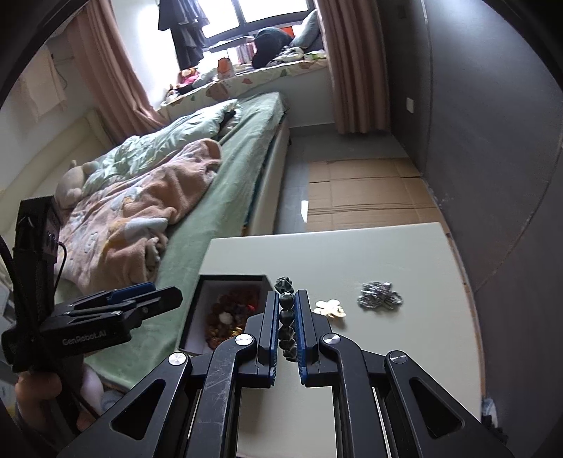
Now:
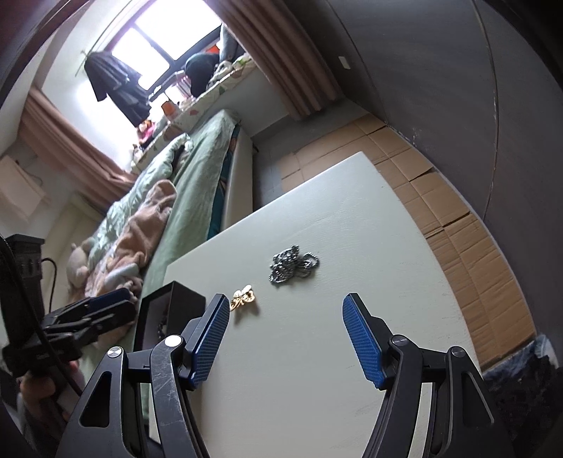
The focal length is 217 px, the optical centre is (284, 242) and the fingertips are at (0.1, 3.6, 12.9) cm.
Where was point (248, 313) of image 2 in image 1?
[333, 325]
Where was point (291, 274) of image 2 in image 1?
[380, 304]
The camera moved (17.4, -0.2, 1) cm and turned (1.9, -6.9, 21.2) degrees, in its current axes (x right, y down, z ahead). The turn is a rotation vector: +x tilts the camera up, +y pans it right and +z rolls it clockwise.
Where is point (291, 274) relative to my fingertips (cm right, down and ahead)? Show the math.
Match in image 1: (380, 304)
Lens distortion: too large to triangulate
Depth ≈ 23.4 cm
Right of the camera = (x - centre x) * depth / focal length = (291 - 284) * 23.4 / 217 = 0.8 cm
Down from the camera = (y - centre y) * depth / focal length = (274 - 242) * 23.4 / 217 = 3.5 cm
From the fingertips = (right, down, depth) - fingertips = (0.8, 3.5, 23.4) - (0.1, 3.6, 12.9) = (0.7, -0.1, 10.5) cm
Between the fingers? no
